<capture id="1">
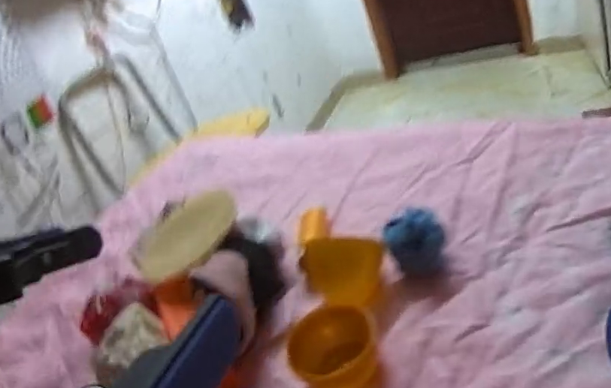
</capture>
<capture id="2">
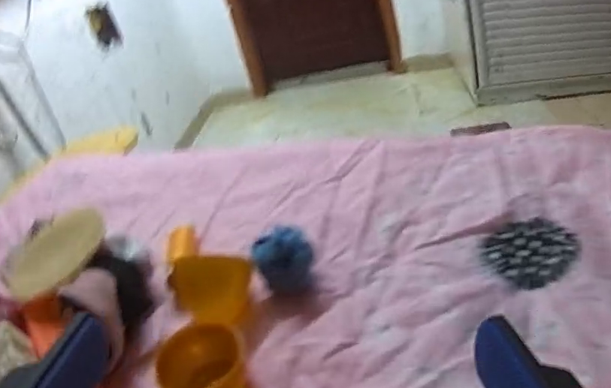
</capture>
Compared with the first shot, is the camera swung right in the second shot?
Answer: Yes
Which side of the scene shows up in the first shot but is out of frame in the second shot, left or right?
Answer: Left
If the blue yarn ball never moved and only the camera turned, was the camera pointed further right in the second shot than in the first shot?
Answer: Yes
